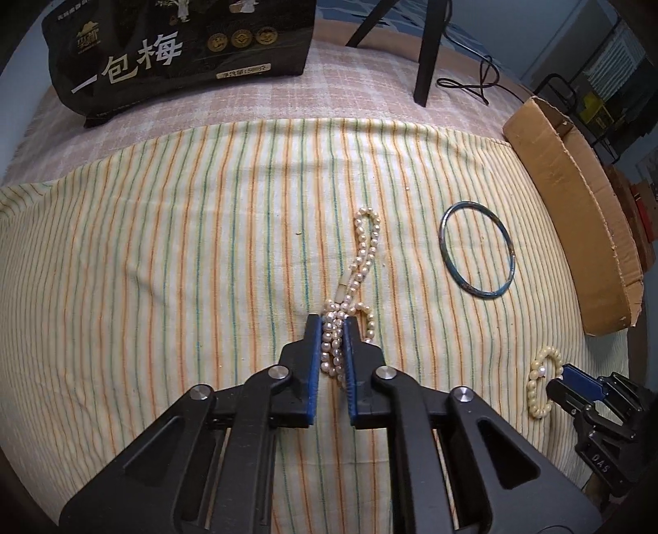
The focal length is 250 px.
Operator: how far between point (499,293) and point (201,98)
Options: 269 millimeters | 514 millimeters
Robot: 269 millimeters
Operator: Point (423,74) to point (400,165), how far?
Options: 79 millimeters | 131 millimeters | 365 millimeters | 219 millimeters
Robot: 131 millimeters
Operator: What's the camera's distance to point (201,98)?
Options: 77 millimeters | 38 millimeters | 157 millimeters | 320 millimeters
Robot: 157 millimeters
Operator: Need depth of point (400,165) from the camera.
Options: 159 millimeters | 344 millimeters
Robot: 159 millimeters
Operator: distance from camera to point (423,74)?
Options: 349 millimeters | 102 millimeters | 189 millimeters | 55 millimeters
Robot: 189 millimeters
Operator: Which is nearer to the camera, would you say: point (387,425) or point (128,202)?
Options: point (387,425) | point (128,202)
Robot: point (387,425)
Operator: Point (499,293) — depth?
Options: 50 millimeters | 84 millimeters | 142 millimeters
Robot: 142 millimeters
